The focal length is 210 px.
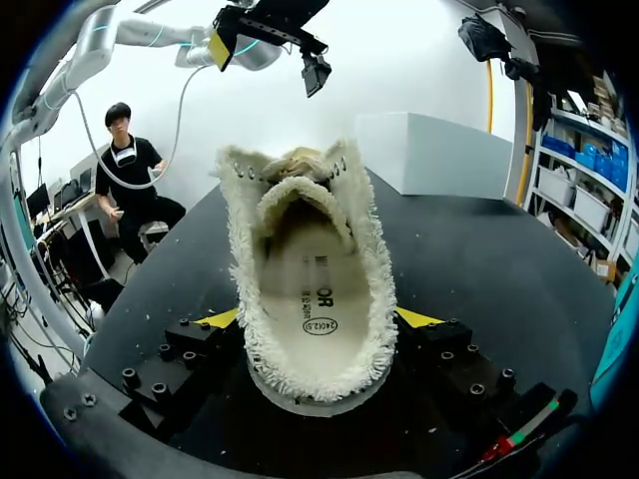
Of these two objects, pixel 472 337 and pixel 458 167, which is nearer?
pixel 472 337

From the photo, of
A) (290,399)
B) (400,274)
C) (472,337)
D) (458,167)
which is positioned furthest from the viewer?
(458,167)

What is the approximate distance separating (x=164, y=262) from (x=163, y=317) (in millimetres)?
84

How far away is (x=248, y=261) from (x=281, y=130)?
141.4cm

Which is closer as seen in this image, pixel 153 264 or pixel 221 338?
pixel 221 338

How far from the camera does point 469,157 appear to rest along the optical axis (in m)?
0.299

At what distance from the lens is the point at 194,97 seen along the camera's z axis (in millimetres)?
1048

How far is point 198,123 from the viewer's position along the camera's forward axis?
116.6cm

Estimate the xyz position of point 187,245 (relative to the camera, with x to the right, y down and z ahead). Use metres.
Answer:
(-0.154, 0.010, 0.208)

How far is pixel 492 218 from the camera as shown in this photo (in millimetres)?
261

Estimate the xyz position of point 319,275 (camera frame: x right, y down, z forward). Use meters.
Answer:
(-0.001, 0.023, 0.124)

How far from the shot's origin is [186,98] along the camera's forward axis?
1.036m

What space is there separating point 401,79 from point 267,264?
1.596 m

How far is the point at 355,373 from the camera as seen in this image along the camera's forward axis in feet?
0.213

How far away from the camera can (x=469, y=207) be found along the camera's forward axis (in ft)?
0.971

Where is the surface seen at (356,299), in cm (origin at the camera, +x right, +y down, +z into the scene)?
(1.9, 3.3, 10.6)

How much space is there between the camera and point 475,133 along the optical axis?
27.4cm

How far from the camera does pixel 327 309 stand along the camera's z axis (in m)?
0.105

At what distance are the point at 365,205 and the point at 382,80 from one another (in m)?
1.510

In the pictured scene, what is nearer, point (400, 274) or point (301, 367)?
point (301, 367)

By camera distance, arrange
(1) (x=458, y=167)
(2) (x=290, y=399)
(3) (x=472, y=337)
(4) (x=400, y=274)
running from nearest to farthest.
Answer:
(2) (x=290, y=399)
(3) (x=472, y=337)
(4) (x=400, y=274)
(1) (x=458, y=167)

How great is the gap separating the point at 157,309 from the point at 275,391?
0.129 metres

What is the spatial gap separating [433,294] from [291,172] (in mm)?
153
